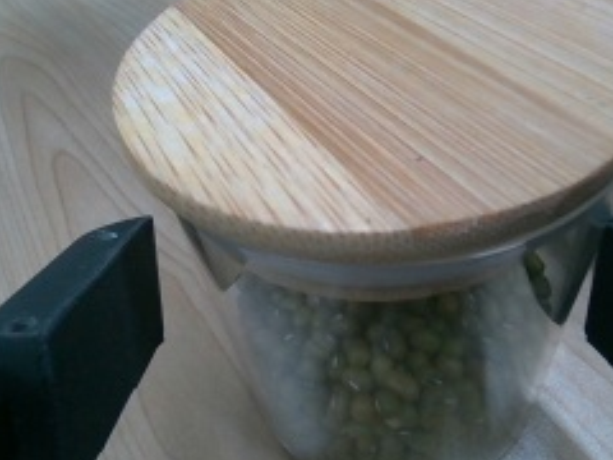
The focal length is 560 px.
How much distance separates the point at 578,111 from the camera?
76 millimetres

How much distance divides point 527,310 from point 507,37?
0.149 feet

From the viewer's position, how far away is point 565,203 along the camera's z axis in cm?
6.8

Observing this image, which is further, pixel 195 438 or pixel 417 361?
pixel 195 438

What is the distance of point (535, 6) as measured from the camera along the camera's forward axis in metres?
0.096

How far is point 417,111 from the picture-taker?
0.264 ft

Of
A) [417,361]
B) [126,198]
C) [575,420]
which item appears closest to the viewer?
[417,361]

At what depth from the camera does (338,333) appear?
0.087 m

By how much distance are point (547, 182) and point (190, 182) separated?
47 mm

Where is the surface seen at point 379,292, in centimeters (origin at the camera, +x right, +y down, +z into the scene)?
(1.0, 0.9, 7.6)

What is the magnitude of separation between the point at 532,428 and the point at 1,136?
0.228 meters

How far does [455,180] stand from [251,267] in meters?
0.031

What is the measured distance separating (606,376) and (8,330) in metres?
0.133

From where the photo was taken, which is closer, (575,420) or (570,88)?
(570,88)

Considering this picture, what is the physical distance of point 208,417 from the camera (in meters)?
0.142

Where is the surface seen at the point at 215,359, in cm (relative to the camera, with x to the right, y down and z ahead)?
(-2.4, 3.5, 15.3)

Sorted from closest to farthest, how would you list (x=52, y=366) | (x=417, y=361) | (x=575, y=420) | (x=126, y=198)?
(x=52, y=366)
(x=417, y=361)
(x=575, y=420)
(x=126, y=198)

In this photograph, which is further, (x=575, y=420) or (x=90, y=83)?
(x=90, y=83)

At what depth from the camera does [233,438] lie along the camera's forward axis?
138 millimetres

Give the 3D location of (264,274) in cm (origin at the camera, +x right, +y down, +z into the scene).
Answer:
(-0.6, 0.6, 8.0)

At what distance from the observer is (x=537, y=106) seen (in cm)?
7.8

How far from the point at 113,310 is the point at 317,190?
0.114 ft

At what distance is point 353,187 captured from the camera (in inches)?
2.82
